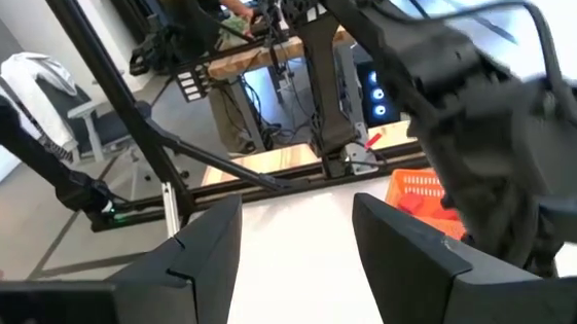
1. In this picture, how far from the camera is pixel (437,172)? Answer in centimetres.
29.5
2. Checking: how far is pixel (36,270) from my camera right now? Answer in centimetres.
219.3
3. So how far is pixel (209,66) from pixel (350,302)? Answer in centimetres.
153.3
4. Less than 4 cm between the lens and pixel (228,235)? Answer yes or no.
no
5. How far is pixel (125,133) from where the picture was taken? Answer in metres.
2.309
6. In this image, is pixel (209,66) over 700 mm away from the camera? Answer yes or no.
yes
